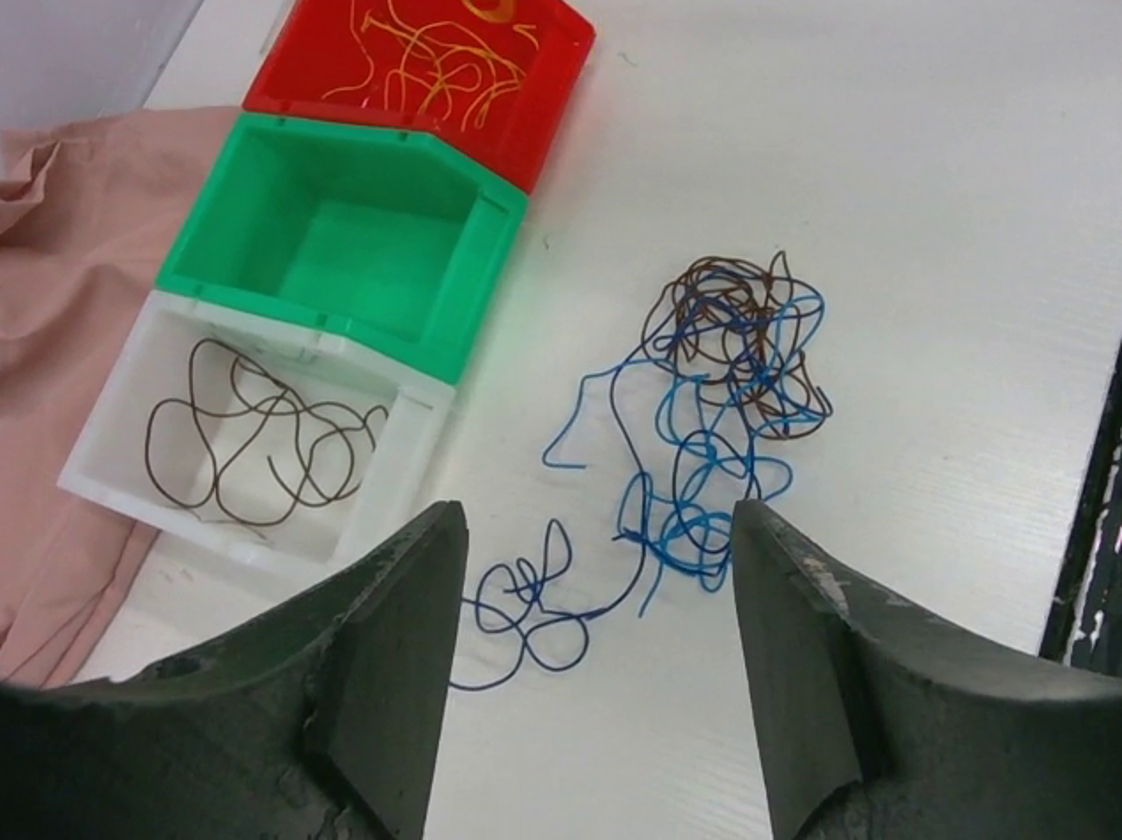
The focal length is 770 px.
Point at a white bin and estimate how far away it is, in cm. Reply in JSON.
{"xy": [264, 336], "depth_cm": 40.3}
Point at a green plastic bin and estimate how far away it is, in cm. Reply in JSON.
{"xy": [353, 225], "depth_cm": 50.6}
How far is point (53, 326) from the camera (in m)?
0.52
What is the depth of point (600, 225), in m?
0.46
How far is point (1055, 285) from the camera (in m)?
0.38
